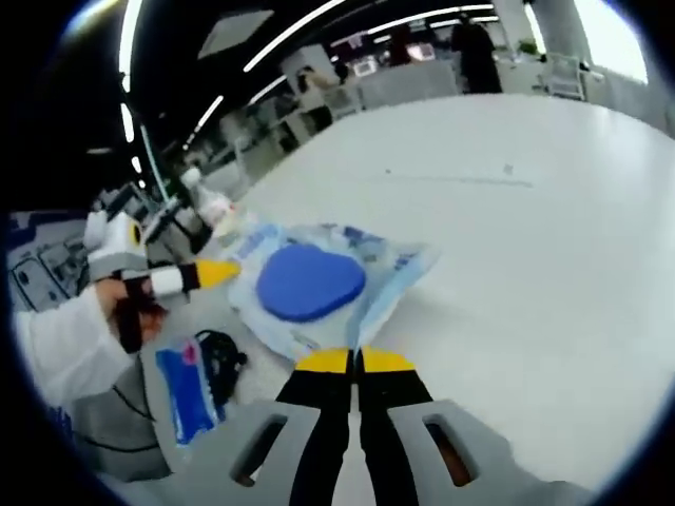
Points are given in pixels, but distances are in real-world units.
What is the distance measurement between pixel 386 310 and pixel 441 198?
19.7cm

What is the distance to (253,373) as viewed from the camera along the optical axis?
7.38 inches

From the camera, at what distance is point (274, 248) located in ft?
0.764

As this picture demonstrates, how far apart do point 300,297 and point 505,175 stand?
29.3 cm

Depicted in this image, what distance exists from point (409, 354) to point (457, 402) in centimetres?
5.4

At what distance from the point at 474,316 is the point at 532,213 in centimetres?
14.0

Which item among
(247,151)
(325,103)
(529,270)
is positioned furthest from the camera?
(247,151)

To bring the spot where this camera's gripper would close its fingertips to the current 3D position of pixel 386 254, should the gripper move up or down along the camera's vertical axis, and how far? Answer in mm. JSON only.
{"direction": "up", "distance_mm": 50}

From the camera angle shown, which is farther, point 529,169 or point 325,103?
point 325,103

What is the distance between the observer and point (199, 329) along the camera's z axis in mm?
271

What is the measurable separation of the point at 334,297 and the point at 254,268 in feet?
0.386

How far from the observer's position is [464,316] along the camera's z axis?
0.152m

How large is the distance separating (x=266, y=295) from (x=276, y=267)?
0.106 feet

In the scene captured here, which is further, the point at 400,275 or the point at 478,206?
the point at 478,206

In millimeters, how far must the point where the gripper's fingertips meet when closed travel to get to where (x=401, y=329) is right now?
53

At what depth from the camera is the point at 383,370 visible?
0.261 ft

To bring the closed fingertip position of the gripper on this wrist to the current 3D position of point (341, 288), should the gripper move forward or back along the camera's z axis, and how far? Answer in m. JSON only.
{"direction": "forward", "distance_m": 0.022}

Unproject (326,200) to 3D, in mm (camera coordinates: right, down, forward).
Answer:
(-39, -78, 375)

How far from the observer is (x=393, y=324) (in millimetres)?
175

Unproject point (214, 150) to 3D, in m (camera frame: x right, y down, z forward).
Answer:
(-2.744, -1.967, 3.645)

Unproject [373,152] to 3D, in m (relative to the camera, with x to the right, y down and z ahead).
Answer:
(0.053, -0.205, 0.453)

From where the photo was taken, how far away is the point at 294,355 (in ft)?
0.446

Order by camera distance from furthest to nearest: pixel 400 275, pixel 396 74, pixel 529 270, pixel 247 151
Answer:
pixel 247 151 > pixel 396 74 > pixel 529 270 > pixel 400 275

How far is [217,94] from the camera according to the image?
9.901 ft

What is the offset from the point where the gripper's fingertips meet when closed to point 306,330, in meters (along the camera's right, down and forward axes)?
(-0.041, 0.002, 0.017)

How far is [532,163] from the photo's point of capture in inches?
9.02

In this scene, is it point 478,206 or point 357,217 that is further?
point 357,217
